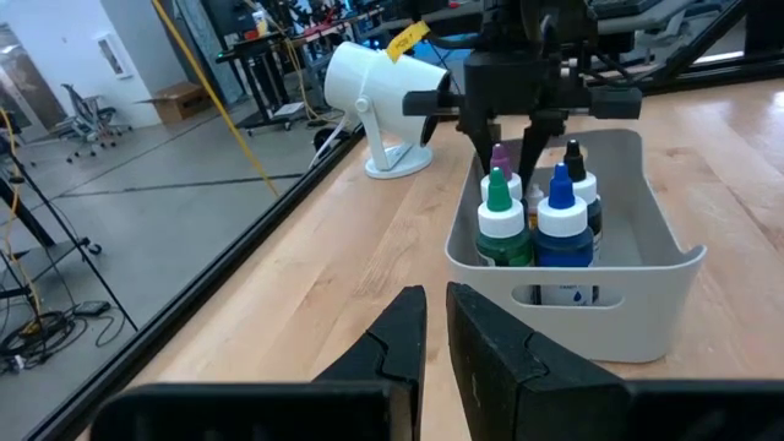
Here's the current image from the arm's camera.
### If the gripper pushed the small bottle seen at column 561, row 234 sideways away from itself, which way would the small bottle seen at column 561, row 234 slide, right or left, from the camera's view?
Right.

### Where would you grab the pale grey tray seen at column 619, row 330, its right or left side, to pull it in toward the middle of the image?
Left.

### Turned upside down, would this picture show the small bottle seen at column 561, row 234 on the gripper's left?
Yes.

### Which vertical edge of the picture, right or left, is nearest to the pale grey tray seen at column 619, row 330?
Right.

